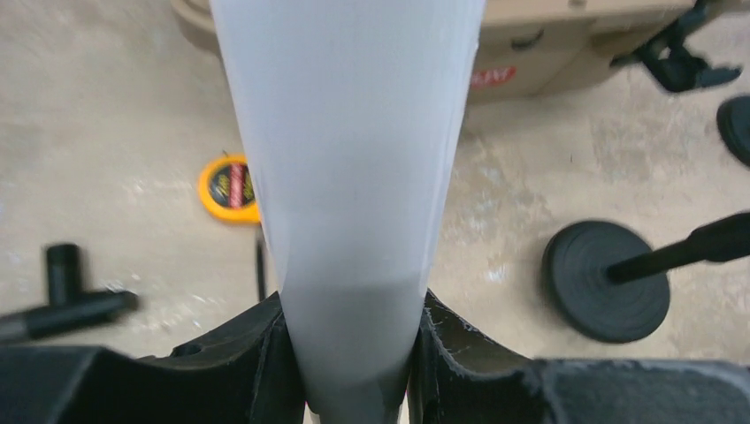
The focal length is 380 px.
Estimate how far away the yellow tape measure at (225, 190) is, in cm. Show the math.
True size ≈ 5.5 cm
Opposite edges: (218, 159), (233, 223)
Size in the image = √((233 - 218)² + (223 - 159)²) = 66 px
Depth = focal length · true size / size in the image = 380 · 5.5 / 66 = 31.7 cm
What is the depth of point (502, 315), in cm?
34.6
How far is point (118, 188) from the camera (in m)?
0.300
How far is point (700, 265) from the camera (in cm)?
41.6
